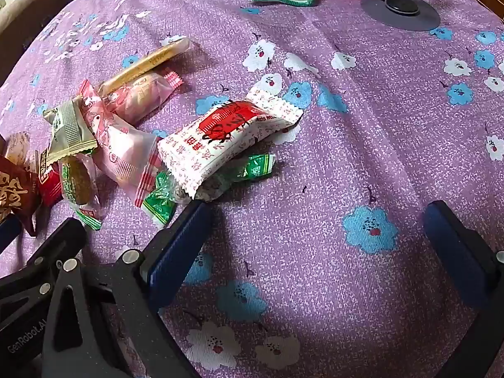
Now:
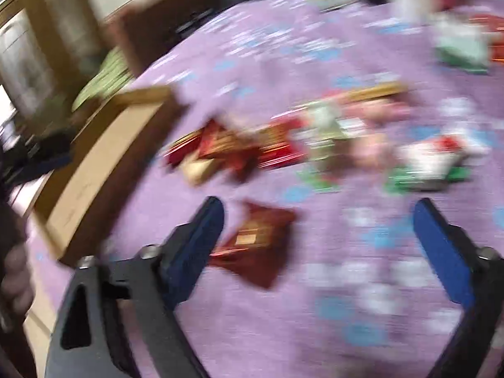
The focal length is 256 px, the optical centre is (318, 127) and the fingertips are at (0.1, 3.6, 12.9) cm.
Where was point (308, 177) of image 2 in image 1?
[77, 211]
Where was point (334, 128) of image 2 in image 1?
[60, 143]
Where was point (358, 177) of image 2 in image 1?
[119, 200]
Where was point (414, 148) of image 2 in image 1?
[178, 138]
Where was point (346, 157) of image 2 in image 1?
[104, 173]
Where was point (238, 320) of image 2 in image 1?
out of view
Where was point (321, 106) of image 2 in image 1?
[60, 112]
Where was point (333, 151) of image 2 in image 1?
[74, 174]
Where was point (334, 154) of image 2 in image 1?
[81, 177]
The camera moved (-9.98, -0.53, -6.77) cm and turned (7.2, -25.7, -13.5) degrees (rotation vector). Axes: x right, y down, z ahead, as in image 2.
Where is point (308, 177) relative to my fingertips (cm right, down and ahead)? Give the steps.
In image 1: (77, 211)
Lens distortion: too large to triangulate
Depth by eye: about 22.8 cm
Right of the camera = (x - centre x) * depth / focal length = (308 - 318) * 22.8 / 256 = -0.9 cm
Down from the camera = (y - centre y) * depth / focal length = (177 - 127) * 22.8 / 256 = 4.5 cm
From the fingertips = (right, down, depth) - fingertips = (-0.9, 4.5, 22.8) - (0.1, 3.6, 12.9) = (-1.0, 0.9, 9.9) cm
Would closing now pinch that exact spot? no
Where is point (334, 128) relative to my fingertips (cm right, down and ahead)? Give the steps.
In image 1: (60, 143)
Lens distortion: too large to triangulate
Depth by eye: about 20.5 cm
Right of the camera = (x - centre x) * depth / focal length = (334 - 318) * 20.5 / 256 = 1.3 cm
Down from the camera = (y - centre y) * depth / focal length = (128 - 127) * 20.5 / 256 = 0.1 cm
From the fingertips = (right, down, depth) - fingertips = (1.3, 0.1, 20.5) - (0.1, 3.6, 12.9) = (1.2, -3.5, 7.6) cm
Would closing now pinch that exact spot? no
